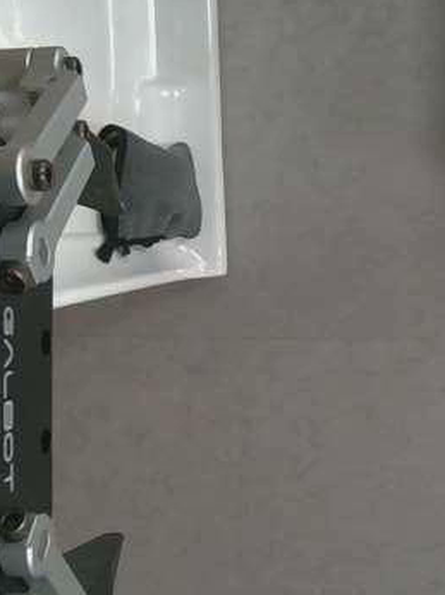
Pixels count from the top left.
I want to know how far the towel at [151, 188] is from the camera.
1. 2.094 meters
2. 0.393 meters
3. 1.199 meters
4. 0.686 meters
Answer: 4
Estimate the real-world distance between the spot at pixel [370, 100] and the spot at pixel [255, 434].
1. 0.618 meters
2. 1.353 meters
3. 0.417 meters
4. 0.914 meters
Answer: 3
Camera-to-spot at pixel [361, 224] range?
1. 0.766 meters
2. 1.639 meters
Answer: 1
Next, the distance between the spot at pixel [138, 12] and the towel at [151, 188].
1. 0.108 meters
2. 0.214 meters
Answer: 2
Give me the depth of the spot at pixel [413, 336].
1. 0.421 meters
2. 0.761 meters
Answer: 2
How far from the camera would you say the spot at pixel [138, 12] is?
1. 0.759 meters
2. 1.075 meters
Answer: 1
